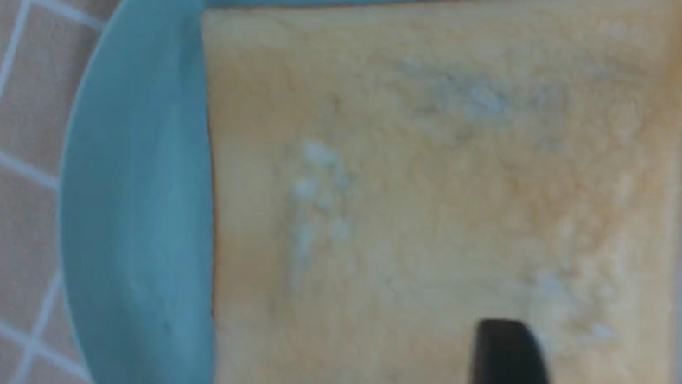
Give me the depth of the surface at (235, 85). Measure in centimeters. 17.2 cm
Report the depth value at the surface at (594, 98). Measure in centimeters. 15.3 cm
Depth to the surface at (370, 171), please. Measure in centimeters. 16.5 cm
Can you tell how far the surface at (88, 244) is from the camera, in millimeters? 224 mm
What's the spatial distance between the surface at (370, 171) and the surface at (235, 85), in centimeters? 3.6 cm
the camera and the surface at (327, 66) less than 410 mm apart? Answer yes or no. yes
